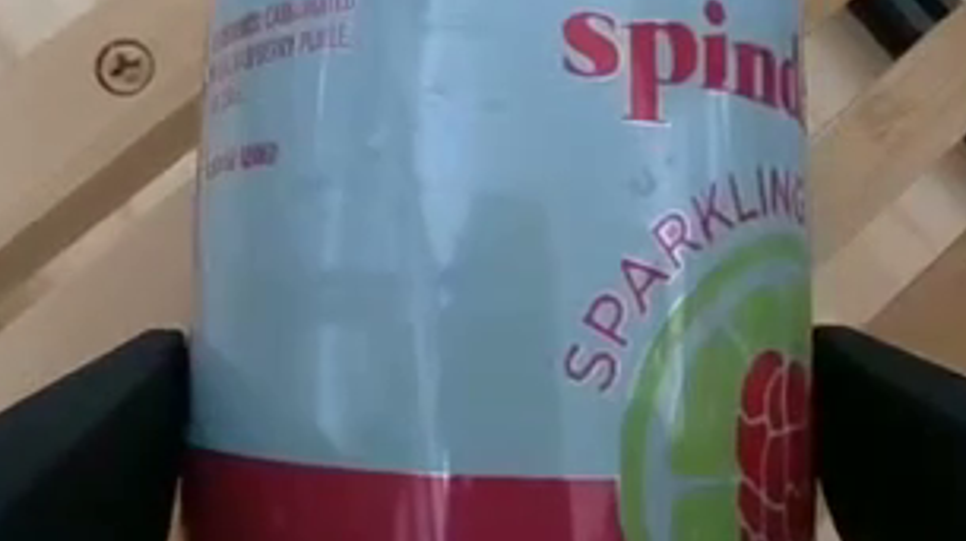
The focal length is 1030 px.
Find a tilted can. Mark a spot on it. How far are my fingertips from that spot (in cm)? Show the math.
Where the fingertips would meet: pixel (506, 362), depth: about 10.9 cm
Tilted can: pixel (514, 251), depth: about 8.4 cm
Forward = object depth - fingertip depth = 8.4 - 10.9 = -2.5 cm
Right of the fingertips: about -0.2 cm
Down from the fingertips: about -1.3 cm
Straight-line distance = sqrt(forward^2 + right^2 + down^2) = sqrt((-2.5)^2 + (-0.2)^2 + (-1.3)^2) = 2.8 cm
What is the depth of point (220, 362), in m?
0.094
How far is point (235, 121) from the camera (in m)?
0.098
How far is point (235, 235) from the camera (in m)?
0.095
